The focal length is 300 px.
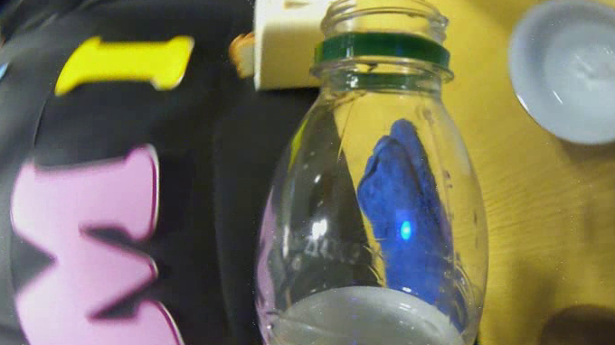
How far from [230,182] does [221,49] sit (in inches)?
11.98

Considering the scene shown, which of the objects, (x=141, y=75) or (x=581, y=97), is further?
(x=141, y=75)

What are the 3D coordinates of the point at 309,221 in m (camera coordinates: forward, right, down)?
(0.066, 0.000, 0.013)

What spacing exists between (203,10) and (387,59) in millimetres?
593

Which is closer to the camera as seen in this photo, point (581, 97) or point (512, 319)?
point (581, 97)

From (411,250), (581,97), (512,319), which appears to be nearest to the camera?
(411,250)

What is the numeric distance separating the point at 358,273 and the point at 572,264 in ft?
0.47

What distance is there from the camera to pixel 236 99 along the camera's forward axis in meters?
0.47

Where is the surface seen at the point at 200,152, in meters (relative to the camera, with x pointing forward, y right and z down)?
(0.420, -0.164, -0.038)

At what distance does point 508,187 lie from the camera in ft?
0.51

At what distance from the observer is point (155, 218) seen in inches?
14.62

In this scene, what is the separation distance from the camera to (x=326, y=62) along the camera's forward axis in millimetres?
73

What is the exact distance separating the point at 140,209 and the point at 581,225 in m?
0.47

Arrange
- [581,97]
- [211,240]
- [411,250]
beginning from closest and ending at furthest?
[411,250], [581,97], [211,240]

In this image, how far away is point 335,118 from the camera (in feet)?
0.23

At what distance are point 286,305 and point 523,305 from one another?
7.00 inches

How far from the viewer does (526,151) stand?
5.40 inches

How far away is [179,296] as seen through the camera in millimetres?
349

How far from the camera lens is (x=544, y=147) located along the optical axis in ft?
0.40

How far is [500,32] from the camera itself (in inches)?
5.40

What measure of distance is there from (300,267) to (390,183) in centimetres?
3.1

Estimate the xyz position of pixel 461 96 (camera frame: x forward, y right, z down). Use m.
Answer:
(0.189, 0.113, -0.069)
